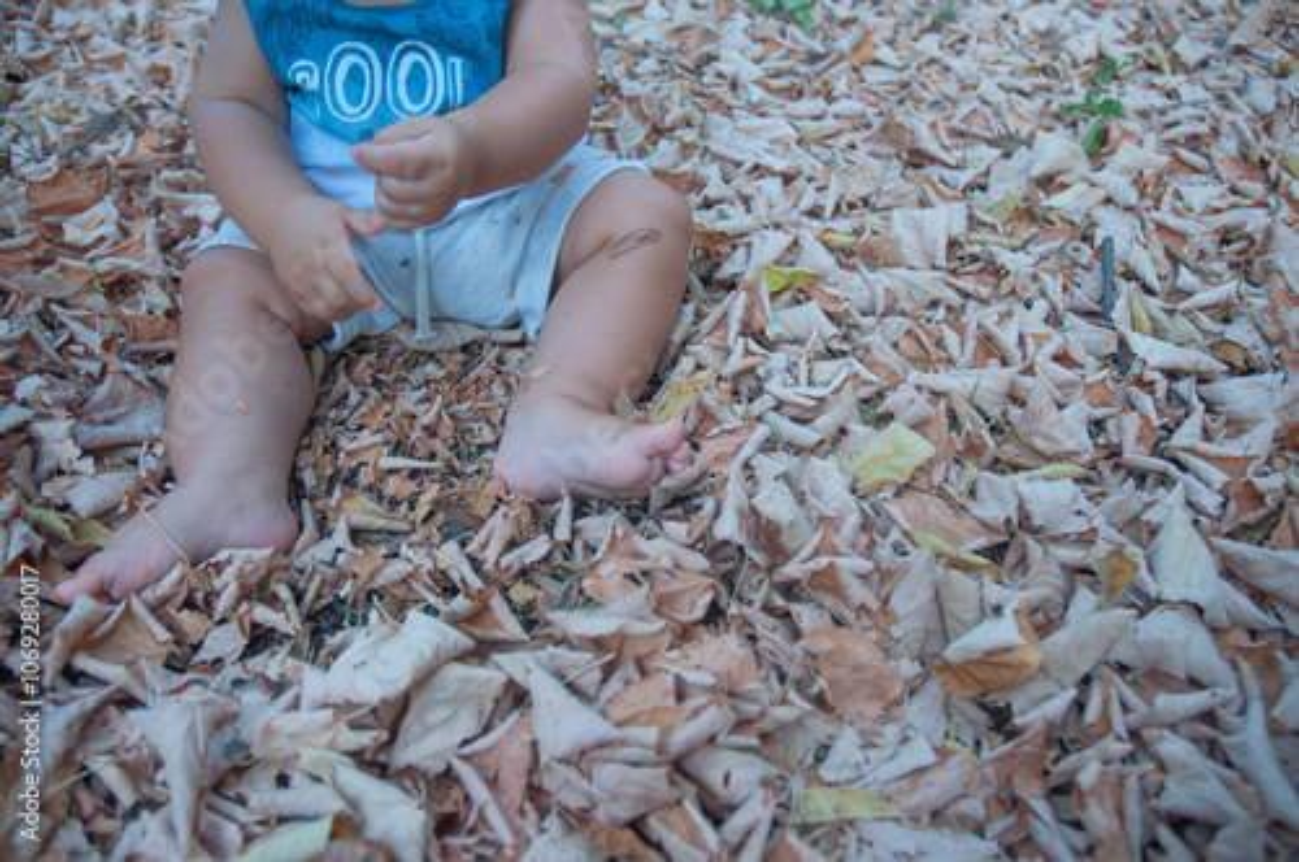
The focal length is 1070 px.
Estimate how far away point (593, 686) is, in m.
0.384
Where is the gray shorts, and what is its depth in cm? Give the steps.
Pixel: (474, 255)
Edge pixels: (203, 245), (645, 172)
Size in pixels = sqrt((645 - 203)^2 + (245 - 172)^2) = 448 px
Physical size: about 21.7 cm
Distance from the camera = focal length * physical size / size in pixels = 1070 * 21.7 / 448 = 51.8 cm
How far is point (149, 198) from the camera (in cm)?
60.7
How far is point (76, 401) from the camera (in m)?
0.499
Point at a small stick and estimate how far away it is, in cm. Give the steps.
Pixel: (1110, 299)
Edge pixels: (1105, 237), (1123, 375)
Size in pixels = sqrt((1123 - 1105)^2 + (375 - 237)^2) = 139 px
Physical size: about 7.2 cm
Distance from the camera = focal length * physical size / size in pixels = 1070 * 7.2 / 139 = 55.4 cm
